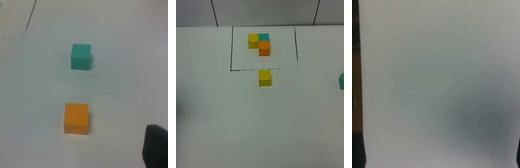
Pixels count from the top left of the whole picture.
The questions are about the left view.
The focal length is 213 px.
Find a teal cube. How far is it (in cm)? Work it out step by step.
Location: (81, 56)
Endpoints: (80, 69), (81, 44)
Size in the image = √((81 − 80)² + (69 − 44)²) = 25 px
Physical size ≈ 5.5 cm
Depth = focal length × physical size / size in the image = 213 × 5.5 / 25 = 46.9 cm
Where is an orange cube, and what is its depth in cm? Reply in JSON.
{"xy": [76, 118], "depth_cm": 35.6}
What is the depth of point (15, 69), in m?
0.472
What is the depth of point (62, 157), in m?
0.351
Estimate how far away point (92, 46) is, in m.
0.514
